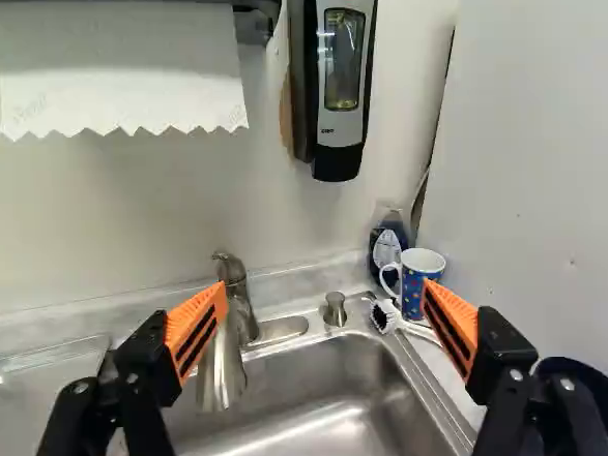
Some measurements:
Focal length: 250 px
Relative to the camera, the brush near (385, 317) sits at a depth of 0.486m.
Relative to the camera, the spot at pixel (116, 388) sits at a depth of 0.104m.
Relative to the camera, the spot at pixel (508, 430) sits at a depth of 0.077m.
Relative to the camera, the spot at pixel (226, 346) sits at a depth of 0.275m.
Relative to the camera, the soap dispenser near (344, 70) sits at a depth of 0.353m.
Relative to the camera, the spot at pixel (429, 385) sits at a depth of 0.406m.
